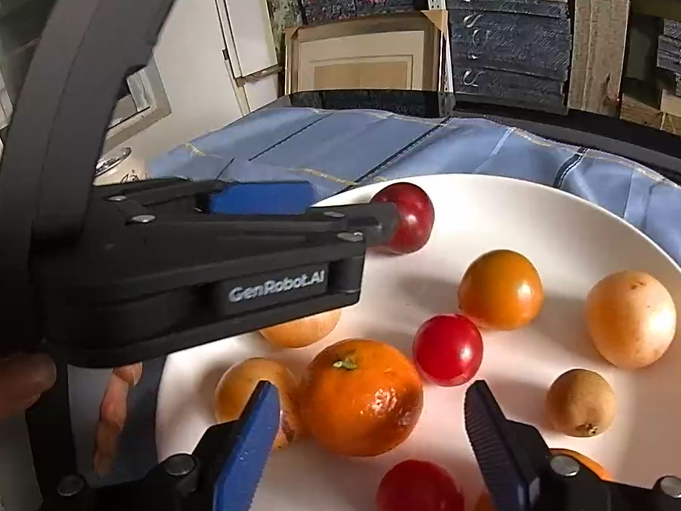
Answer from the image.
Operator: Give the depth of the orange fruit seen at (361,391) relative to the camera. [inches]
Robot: 5.1 in
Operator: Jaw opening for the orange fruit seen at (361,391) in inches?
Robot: 1.8 in
